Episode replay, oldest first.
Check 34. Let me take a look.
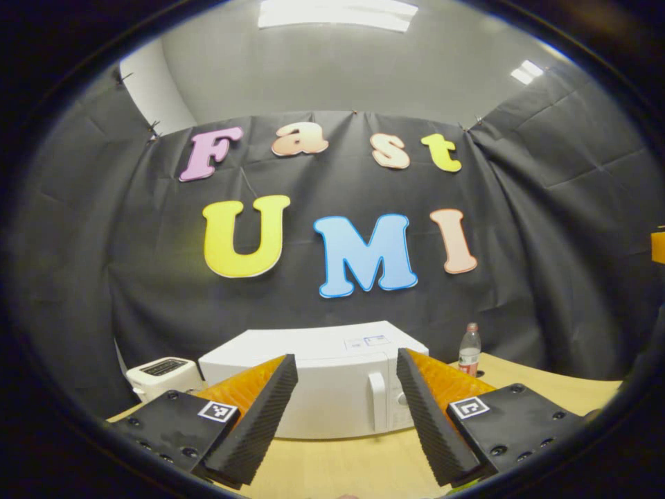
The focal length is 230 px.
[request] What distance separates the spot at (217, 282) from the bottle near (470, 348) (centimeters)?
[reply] 84.5
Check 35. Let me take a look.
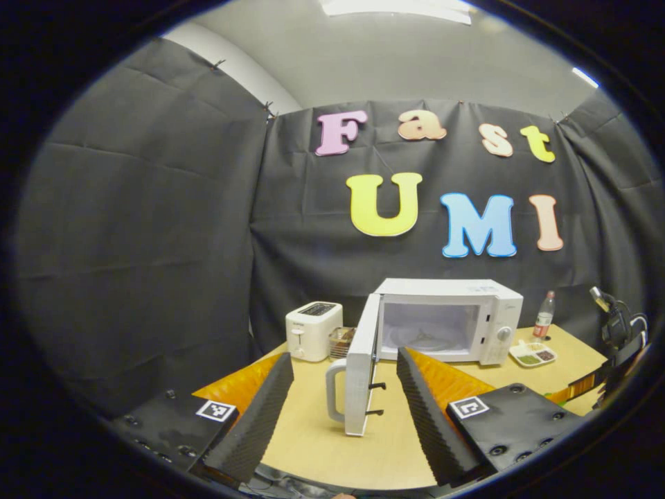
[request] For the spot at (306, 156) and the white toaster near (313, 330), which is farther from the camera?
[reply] spot at (306, 156)
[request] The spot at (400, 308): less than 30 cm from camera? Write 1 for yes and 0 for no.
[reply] 0
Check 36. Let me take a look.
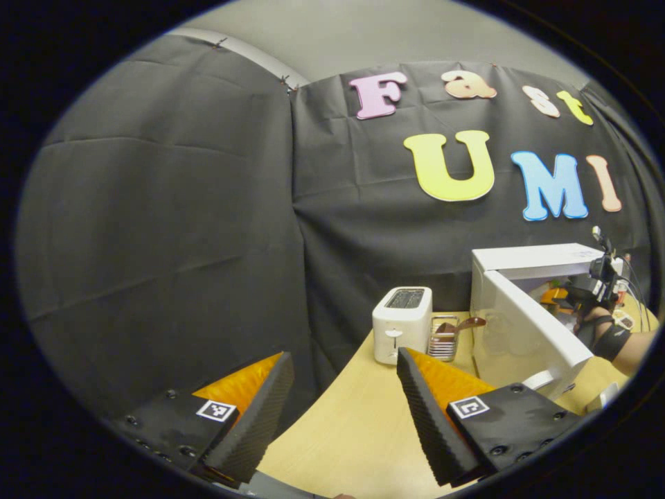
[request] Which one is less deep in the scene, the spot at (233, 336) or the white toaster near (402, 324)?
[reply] white toaster near (402, 324)
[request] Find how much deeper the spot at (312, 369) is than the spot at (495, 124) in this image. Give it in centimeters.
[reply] 31.0
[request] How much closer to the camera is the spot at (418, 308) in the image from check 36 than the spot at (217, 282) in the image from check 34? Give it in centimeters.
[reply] 20.4
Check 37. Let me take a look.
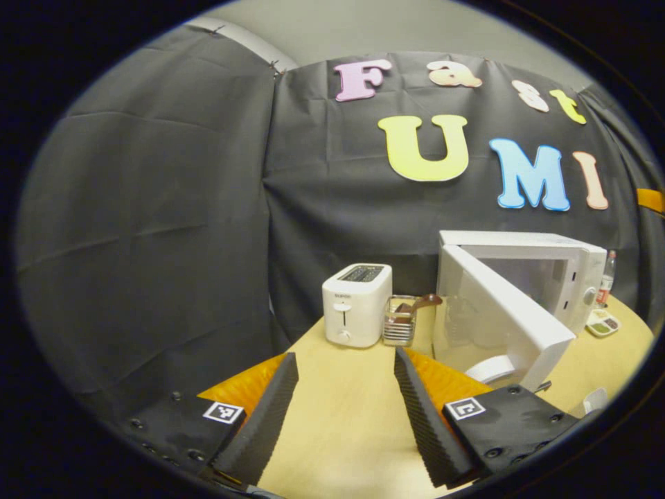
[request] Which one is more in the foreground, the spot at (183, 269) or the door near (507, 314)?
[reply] door near (507, 314)
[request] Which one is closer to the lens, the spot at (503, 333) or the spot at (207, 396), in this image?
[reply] spot at (207, 396)
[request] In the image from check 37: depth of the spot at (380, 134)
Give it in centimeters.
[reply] 74.5
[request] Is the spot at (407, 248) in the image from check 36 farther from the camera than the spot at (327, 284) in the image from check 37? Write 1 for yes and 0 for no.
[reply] 1
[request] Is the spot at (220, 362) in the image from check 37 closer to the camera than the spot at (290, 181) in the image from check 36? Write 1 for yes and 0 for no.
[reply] 1
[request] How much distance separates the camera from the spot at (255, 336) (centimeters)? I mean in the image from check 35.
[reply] 109.4
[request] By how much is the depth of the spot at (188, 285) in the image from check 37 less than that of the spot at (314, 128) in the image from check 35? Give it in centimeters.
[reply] 53.3
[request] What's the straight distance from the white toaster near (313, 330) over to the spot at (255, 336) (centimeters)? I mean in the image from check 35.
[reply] 64.7
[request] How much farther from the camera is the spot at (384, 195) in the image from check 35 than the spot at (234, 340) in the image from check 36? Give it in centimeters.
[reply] 38.2
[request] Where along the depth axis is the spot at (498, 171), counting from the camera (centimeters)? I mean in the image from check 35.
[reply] 79.8
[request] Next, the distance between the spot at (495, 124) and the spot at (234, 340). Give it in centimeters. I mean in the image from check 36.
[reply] 132.0
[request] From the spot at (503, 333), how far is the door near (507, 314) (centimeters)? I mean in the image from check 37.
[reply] 1.8
